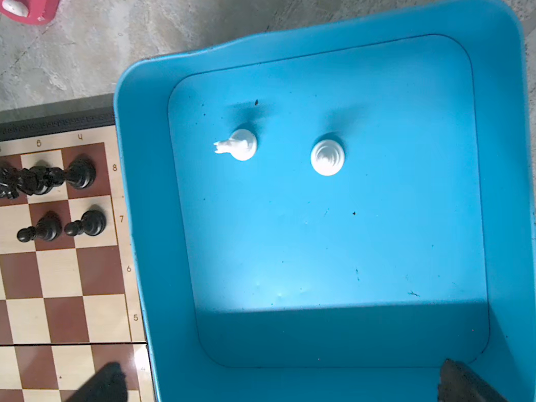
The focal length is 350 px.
Report the distance the blue tray near (509, 200) lies ahead of the fingertips along the gripper's heading.
A: 8 cm
B: 5 cm
Answer: A
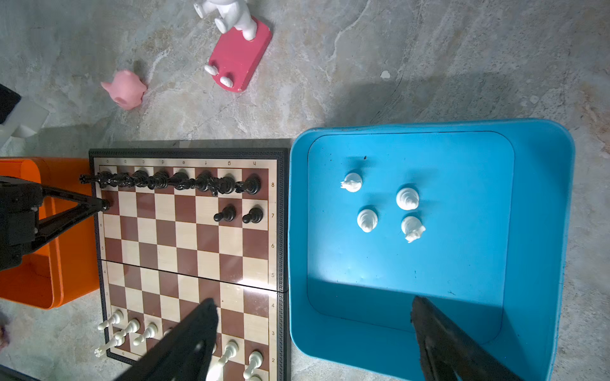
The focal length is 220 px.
Report the distance the pink figurine lies ahead of the fingertips along the gripper's heading.
A: 11 cm
B: 22 cm
C: 16 cm
Answer: B
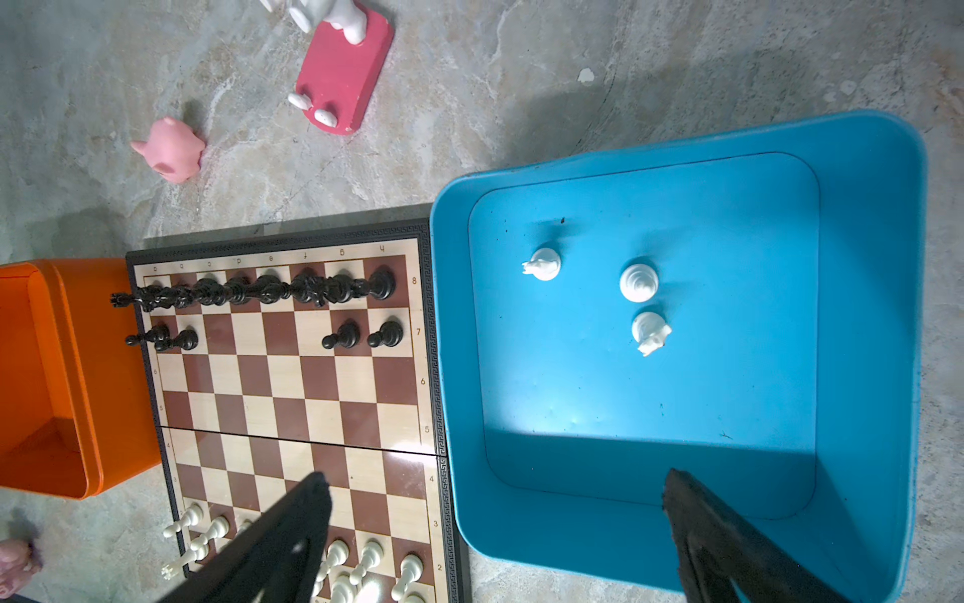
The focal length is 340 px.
Report the distance the blue tray near (865, 219) lies ahead of the fingertips along the gripper's heading.
A: 7 cm
B: 29 cm
C: 15 cm
D: 58 cm
Answer: A
